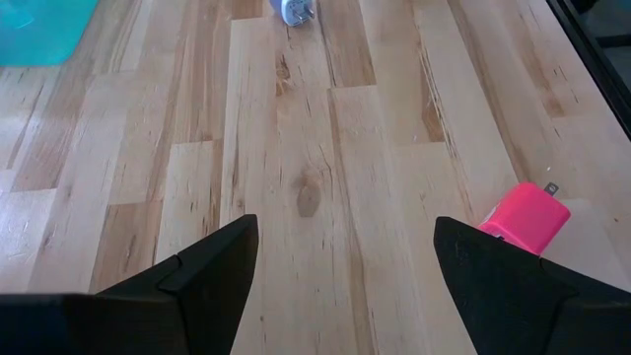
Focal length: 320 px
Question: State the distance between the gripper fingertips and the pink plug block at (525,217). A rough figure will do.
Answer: 14 cm

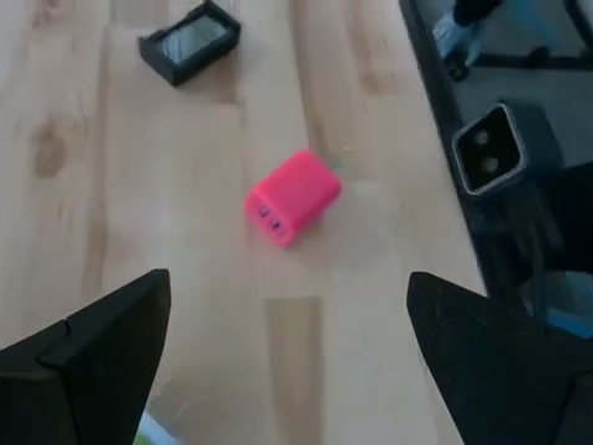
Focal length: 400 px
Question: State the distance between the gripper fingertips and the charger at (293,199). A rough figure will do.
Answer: 10 cm

